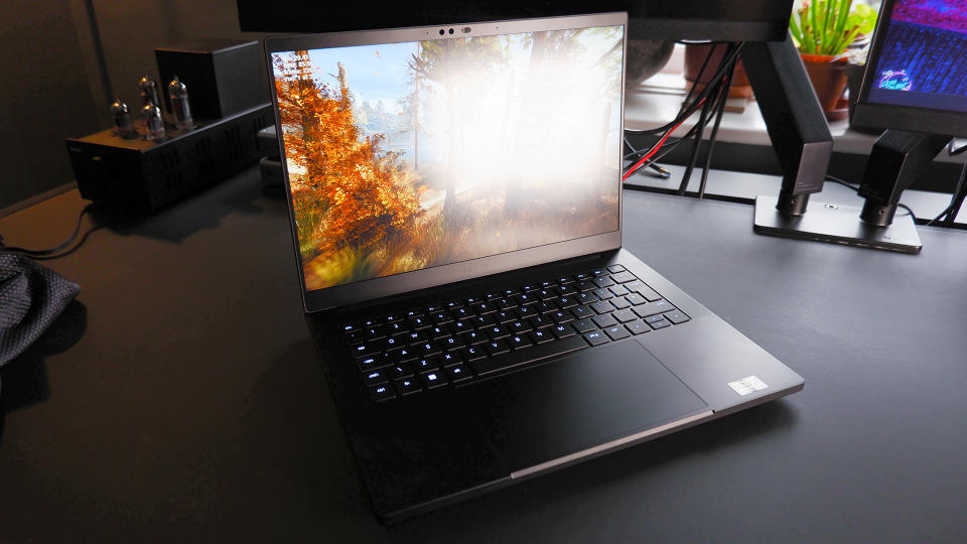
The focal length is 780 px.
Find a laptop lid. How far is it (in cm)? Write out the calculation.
Pixel: (447, 149)
Opposite edges: (287, 185), (623, 110)
Size in the image = √((623 - 287)² + (185 - 110)²) = 344 px
True size ≈ 29.2 cm
Depth = focal length × true size / size in the image = 780 × 29.2 / 344 = 66.2 cm
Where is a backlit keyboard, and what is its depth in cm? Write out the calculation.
Pixel: (503, 331)
Opposite edges: (355, 359), (663, 298)
Size in the image = √((663 - 355)² + (359 - 298)²) = 314 px
True size ≈ 25.2 cm
Depth = focal length × true size / size in the image = 780 × 25.2 / 314 = 62.6 cm
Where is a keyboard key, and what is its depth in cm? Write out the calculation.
Pixel: (528, 356)
Opposite edges: (473, 370), (583, 342)
Size in the image = √((583 - 473)² + (370 - 342)²) = 114 px
True size ≈ 8.7 cm
Depth = focal length × true size / size in the image = 780 × 8.7 / 114 = 59.5 cm
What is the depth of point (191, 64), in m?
0.966
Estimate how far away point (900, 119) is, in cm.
81.6
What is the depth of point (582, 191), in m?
0.721
